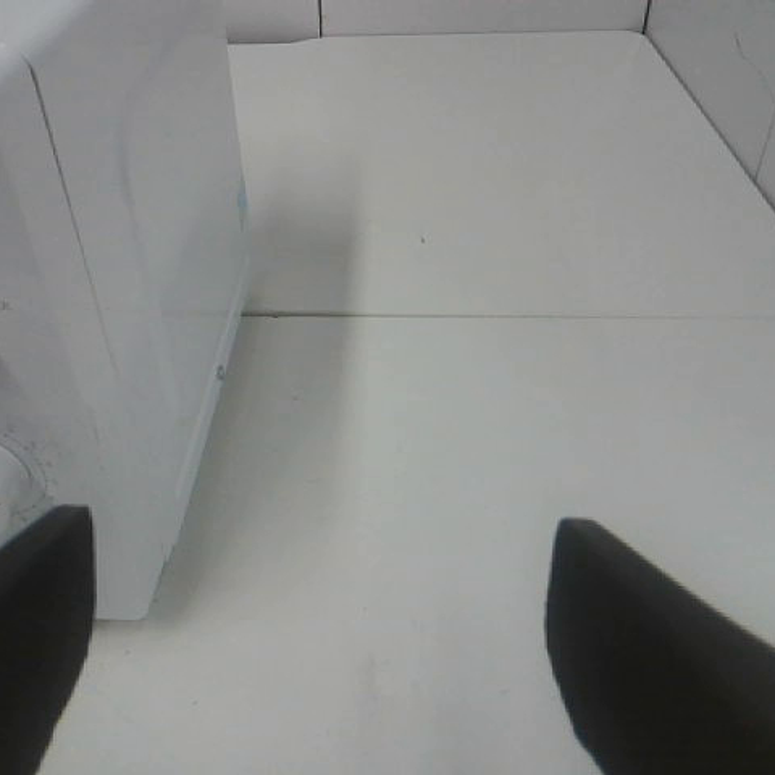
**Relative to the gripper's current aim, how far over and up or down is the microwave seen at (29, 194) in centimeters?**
left by 8.9, then up by 3.8

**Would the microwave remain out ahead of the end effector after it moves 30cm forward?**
No.

